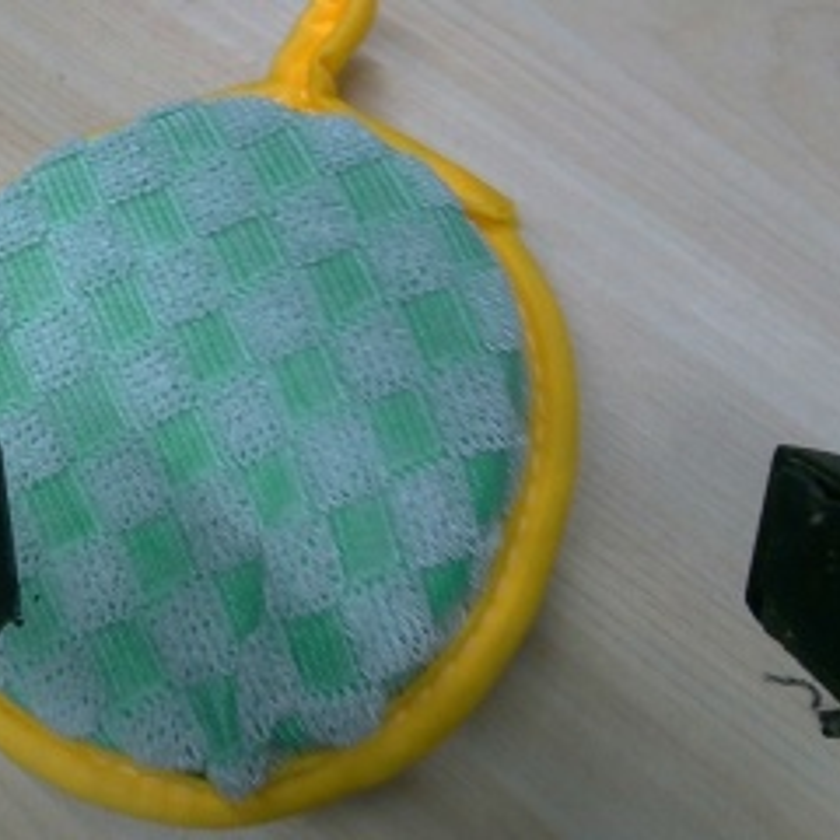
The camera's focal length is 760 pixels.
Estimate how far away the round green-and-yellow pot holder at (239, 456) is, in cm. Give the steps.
Actual size ≈ 11.0 cm
Opposite edges: (58, 156), (416, 762)
Size in pixels = √((416 - 58)² + (762 - 156)²) = 704 px
Depth = focal length · actual size / size in pixels = 760 · 11.0 / 704 = 11.9 cm
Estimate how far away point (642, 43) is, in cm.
15.1
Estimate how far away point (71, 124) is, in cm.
16.1
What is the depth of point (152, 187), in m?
0.121
